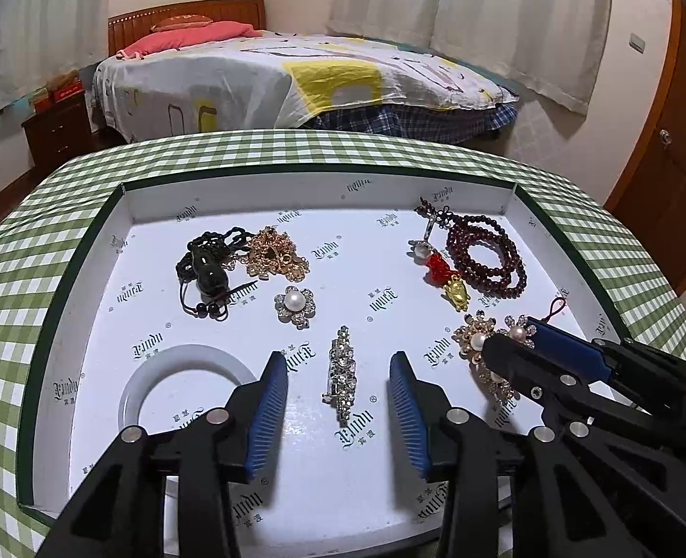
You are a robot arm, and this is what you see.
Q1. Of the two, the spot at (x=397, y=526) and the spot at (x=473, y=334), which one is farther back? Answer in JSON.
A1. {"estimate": "spot at (x=473, y=334)"}

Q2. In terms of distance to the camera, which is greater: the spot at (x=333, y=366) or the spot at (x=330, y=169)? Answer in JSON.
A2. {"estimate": "spot at (x=330, y=169)"}

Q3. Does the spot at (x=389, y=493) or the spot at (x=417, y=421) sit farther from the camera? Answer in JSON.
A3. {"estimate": "spot at (x=389, y=493)"}

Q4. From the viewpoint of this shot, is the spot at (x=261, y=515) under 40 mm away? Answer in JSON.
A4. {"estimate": false}

